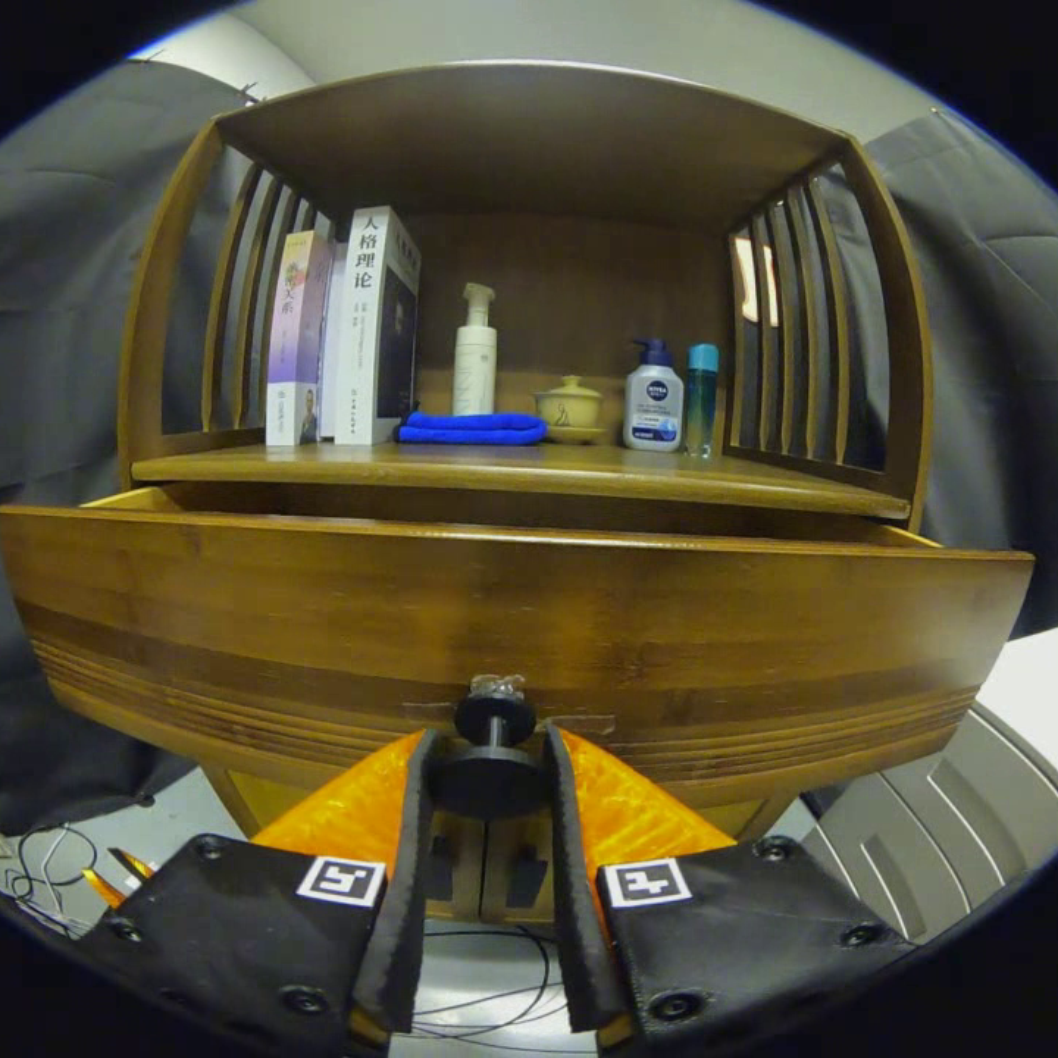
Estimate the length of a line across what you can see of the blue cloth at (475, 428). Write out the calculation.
True span: about 12.8 cm
Edge pixels: (401, 427), (545, 430)
Apparent span = sqrt((545 - 401)^2 + (430 - 427)^2) = 144 px
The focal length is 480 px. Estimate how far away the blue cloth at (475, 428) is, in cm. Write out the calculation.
Distance = focal length * true span / apparent span = 480 * 12.8 / 144 = 42.7 cm
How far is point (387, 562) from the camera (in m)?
0.143
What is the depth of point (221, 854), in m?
0.057
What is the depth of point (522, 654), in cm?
15.1
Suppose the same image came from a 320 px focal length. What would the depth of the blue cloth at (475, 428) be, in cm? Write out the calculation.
Distance = focal length * true span / apparent span = 320 * 12.8 / 144 = 28.4 cm
